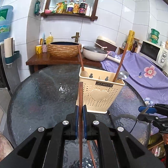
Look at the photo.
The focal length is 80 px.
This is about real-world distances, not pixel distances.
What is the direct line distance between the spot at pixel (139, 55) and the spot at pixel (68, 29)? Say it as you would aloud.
one thousand thirteen millimetres
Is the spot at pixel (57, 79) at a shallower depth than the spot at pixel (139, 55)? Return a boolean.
true
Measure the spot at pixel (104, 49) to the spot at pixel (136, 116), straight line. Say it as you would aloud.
seven hundred seventy-five millimetres
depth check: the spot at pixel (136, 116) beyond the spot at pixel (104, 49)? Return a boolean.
false
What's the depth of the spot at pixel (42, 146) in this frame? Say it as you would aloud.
forty-five millimetres
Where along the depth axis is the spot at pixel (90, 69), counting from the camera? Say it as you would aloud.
two hundred sixty-eight millimetres
